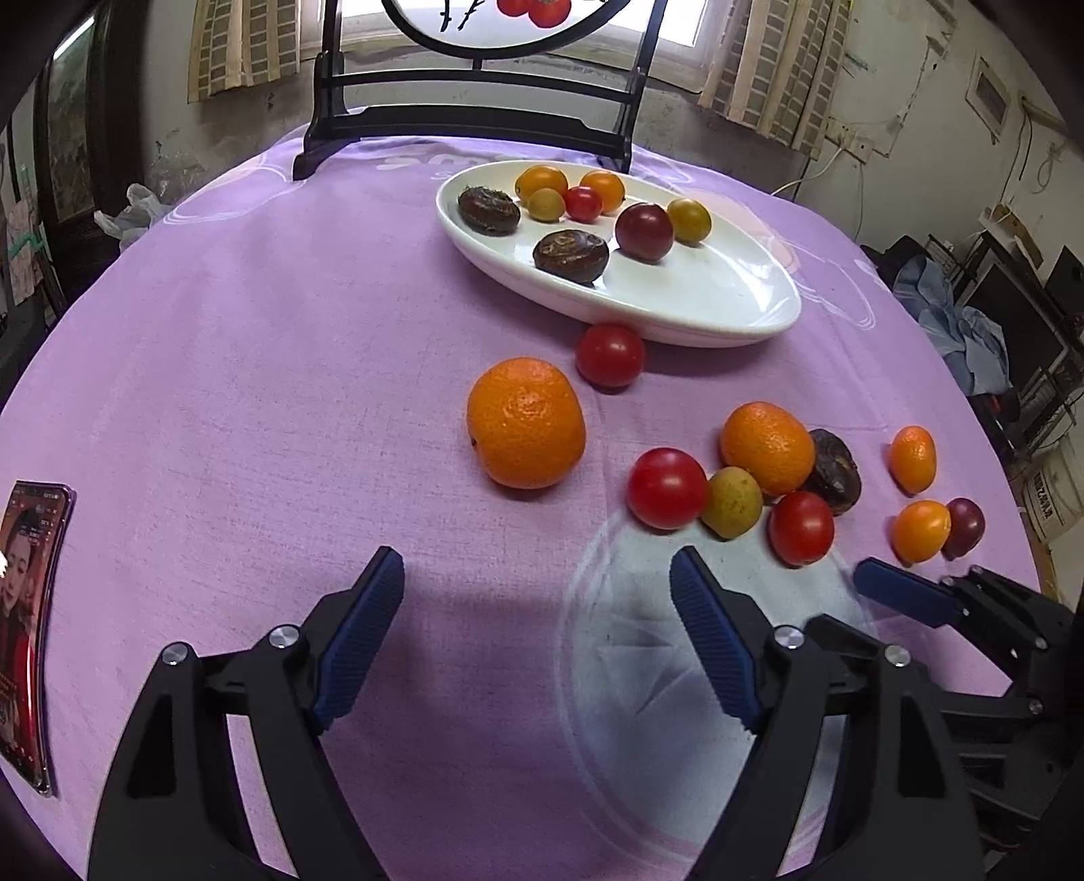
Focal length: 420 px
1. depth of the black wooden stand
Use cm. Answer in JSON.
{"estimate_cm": 35.6}
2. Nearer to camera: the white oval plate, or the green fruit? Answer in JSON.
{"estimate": "green fruit"}
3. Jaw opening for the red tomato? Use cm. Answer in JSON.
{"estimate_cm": 3.1}
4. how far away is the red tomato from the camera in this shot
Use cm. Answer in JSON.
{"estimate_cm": 17.7}
